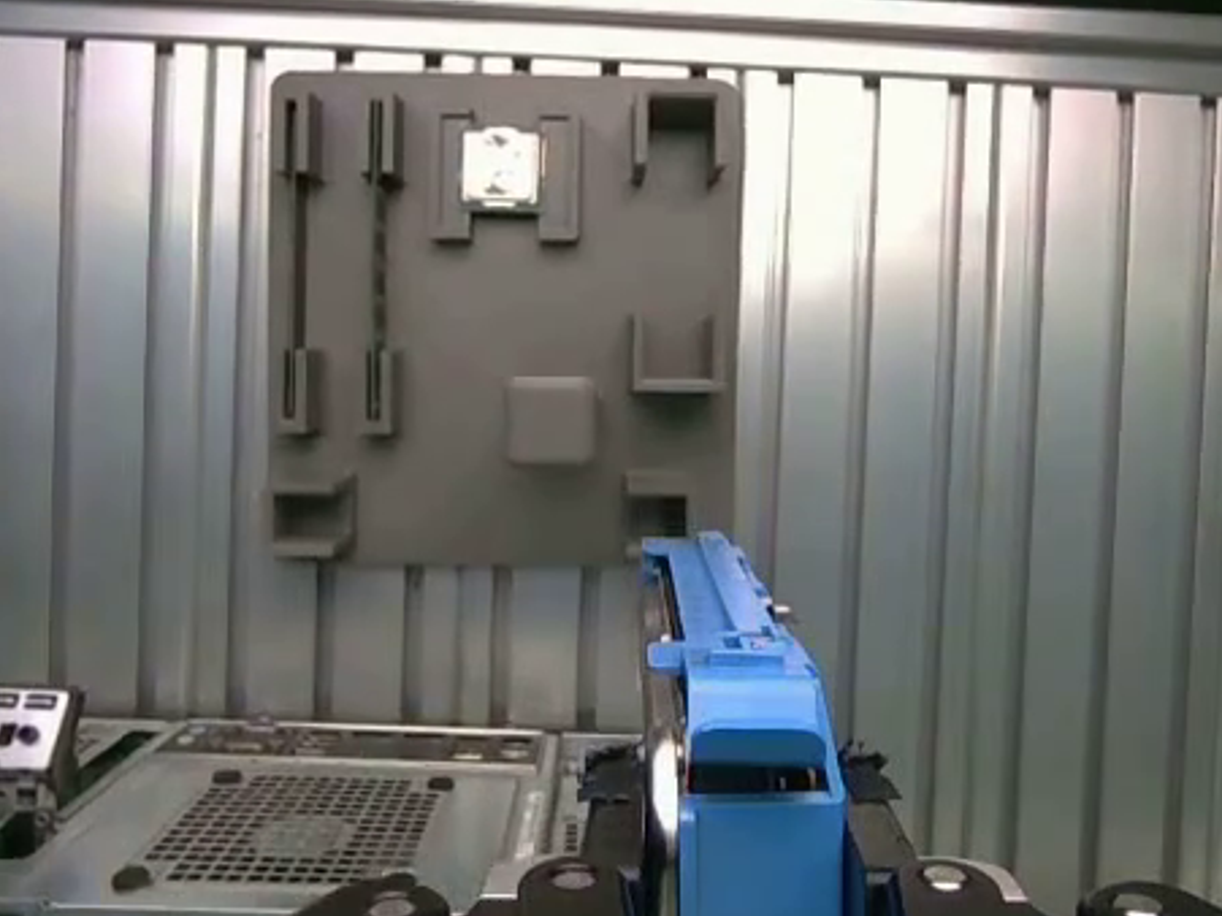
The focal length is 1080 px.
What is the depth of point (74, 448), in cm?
47.8
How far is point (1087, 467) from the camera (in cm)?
49.7
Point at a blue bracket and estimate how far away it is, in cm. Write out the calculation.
Pixel: (762, 890)
Endpoints: (687, 777), (838, 763)
Apparent span = sqrt((838 - 687)**2 + (777 - 763)**2) = 152 px
True span ~ 2.0 cm
Depth = focal length * true span / apparent span = 1080 * 2.0 / 152 = 14.2 cm
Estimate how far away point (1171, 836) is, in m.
0.503
